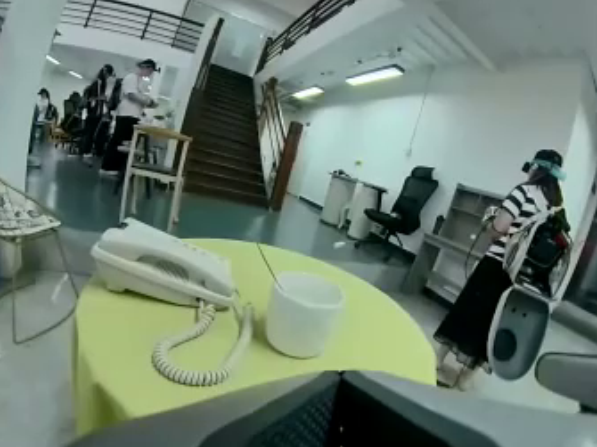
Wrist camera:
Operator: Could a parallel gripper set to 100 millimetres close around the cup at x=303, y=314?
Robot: yes
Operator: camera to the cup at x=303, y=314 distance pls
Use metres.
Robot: 0.303
